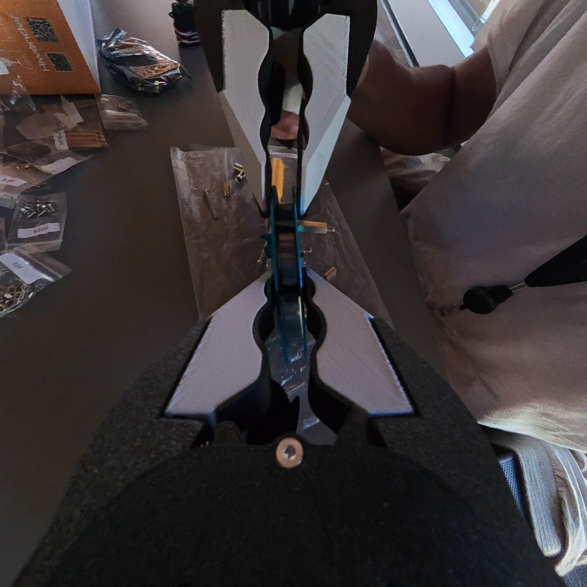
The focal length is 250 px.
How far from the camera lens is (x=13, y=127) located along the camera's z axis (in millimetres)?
248

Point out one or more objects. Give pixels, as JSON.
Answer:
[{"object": "clear plastic bag", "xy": [222, 228]}]

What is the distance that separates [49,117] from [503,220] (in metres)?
0.472

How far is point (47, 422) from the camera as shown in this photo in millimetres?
164

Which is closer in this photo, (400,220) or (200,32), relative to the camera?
(200,32)

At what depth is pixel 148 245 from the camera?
0.750ft

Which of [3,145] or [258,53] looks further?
[3,145]

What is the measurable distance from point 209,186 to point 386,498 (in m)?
0.295

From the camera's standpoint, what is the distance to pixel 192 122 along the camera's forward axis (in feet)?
1.004

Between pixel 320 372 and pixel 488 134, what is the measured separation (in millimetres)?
320

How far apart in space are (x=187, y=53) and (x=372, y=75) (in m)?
0.284

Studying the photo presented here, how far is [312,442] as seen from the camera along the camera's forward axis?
0.625 ft

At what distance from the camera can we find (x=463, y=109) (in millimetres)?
310

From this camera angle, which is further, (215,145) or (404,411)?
(215,145)

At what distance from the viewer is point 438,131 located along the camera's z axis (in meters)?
0.328

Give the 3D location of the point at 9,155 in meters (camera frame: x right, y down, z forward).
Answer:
(-0.267, -0.129, 0.231)

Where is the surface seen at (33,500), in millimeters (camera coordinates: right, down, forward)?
(-156, 124, 148)

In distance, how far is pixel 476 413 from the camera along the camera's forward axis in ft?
0.923
